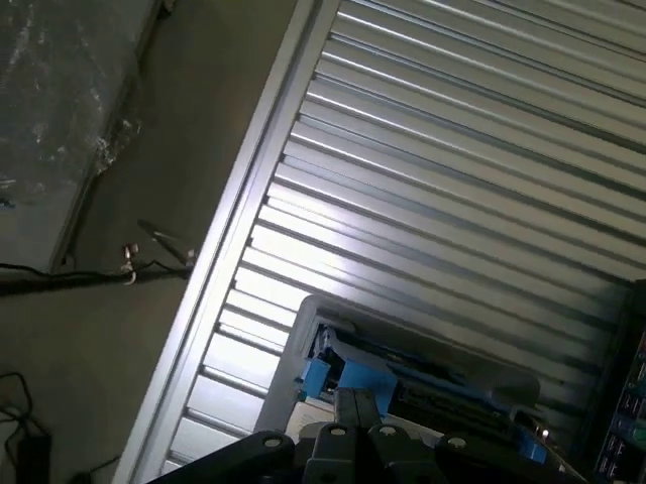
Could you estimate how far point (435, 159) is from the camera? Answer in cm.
34.9cm.
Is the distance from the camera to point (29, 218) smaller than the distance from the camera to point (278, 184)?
Nope.
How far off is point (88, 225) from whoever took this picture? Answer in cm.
119.3cm.
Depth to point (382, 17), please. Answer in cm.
36.0cm.
